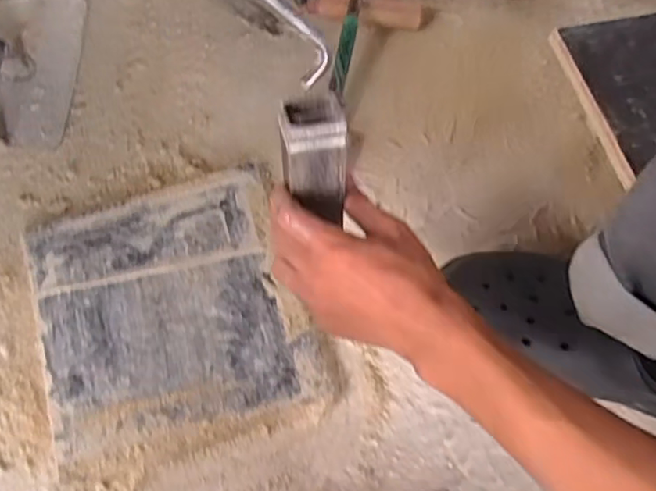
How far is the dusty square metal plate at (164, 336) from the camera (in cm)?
55.9
